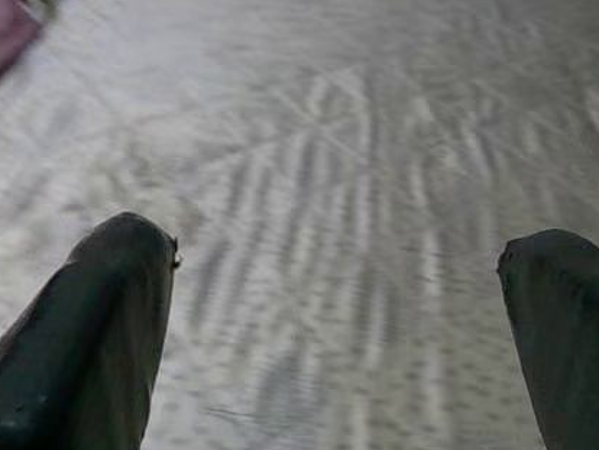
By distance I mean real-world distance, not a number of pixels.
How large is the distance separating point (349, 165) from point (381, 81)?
19.5cm

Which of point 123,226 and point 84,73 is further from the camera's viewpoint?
point 84,73

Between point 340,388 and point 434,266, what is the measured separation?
170 mm

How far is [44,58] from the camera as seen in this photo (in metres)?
0.740

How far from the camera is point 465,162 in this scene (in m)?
0.703

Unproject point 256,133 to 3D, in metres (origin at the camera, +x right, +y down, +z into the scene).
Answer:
(-0.050, -0.106, 0.687)

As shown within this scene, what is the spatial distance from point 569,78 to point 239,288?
2.093ft

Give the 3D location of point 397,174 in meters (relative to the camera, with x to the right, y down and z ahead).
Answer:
(0.109, -0.057, 0.670)

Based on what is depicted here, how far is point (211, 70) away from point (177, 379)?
453mm

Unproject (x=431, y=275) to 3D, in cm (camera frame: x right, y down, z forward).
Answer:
(12.5, 4.8, 56.6)

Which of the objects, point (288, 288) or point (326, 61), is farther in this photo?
point (326, 61)

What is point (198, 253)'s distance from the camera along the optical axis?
546 millimetres

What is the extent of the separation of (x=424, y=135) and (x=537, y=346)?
2.174 ft

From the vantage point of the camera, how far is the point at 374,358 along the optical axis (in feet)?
1.608

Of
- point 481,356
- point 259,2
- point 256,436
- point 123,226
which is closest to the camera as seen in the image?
point 123,226

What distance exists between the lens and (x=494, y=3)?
3.398ft

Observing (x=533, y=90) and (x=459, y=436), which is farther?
(x=533, y=90)

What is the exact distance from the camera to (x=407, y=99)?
0.782 metres

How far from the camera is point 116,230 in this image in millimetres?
85

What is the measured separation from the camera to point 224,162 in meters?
0.642

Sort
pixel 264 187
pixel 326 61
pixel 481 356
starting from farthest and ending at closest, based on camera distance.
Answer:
pixel 326 61 → pixel 264 187 → pixel 481 356

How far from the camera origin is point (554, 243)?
91mm

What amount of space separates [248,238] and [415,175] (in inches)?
8.62
